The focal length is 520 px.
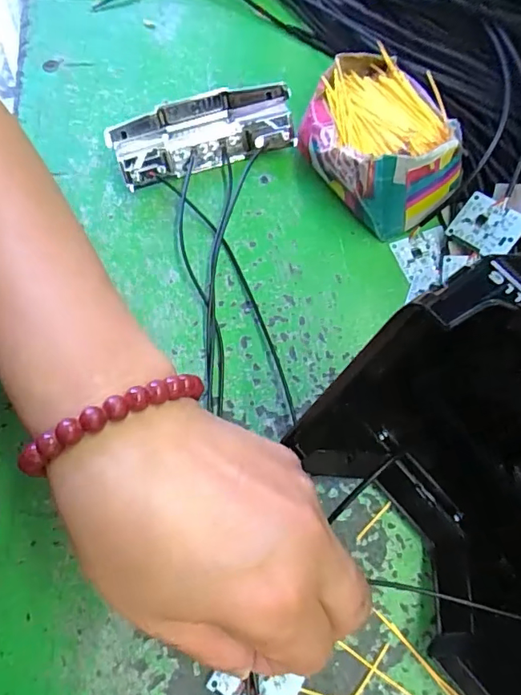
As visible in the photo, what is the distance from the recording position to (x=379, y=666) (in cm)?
21.2

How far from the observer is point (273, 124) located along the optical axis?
0.282 meters

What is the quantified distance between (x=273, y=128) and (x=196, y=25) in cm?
10.3

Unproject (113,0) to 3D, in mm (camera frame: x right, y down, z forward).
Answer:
(-93, -220, 328)

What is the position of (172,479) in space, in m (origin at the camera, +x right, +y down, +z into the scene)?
(-0.027, 0.041, 0.161)

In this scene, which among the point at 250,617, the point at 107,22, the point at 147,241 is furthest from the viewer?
the point at 107,22

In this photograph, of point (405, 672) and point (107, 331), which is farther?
point (405, 672)

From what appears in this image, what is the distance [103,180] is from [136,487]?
7.65 inches

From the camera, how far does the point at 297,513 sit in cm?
16.4

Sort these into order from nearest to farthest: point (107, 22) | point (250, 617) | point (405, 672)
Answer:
point (250, 617), point (405, 672), point (107, 22)

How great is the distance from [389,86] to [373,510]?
0.218 meters

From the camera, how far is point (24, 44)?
0.317 meters

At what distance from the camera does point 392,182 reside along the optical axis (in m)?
0.247

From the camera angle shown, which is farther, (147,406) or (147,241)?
(147,241)

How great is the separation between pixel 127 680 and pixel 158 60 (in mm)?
325

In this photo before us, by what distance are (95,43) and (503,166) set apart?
0.818 feet

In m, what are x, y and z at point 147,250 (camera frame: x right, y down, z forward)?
(-0.059, -0.051, 0.272)

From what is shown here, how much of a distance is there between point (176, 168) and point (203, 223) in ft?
0.116

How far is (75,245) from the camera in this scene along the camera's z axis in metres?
0.204

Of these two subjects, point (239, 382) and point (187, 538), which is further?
point (239, 382)

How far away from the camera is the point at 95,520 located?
15.5cm

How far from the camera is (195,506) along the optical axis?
0.157 meters

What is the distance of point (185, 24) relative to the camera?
1.063ft
